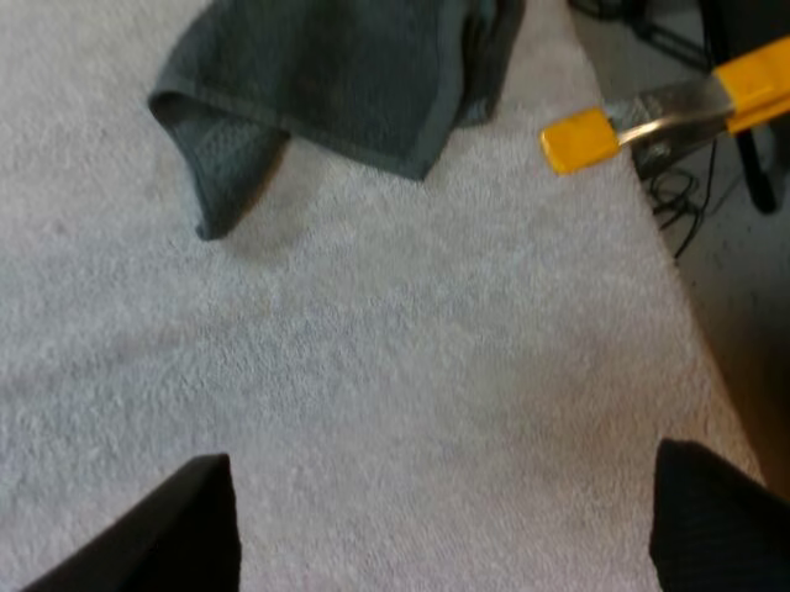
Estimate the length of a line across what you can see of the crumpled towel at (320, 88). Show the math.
Physical size ≈ 19.2 cm
Edge pixels: (168, 133), (514, 33)
Size in the image = √((514 − 168)² + (133 − 33)²) = 360 px
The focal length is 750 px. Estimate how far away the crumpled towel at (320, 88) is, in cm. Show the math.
Distance from the camera = focal length × physical size / size in the image = 750 × 19.2 / 360 = 40.0 cm
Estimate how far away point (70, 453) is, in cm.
37.3
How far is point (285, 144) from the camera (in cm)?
40.4
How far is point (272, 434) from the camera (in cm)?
36.3
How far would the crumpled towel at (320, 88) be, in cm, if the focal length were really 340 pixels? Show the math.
Distance from the camera = focal length × physical size / size in the image = 340 × 19.2 / 360 = 18.1 cm
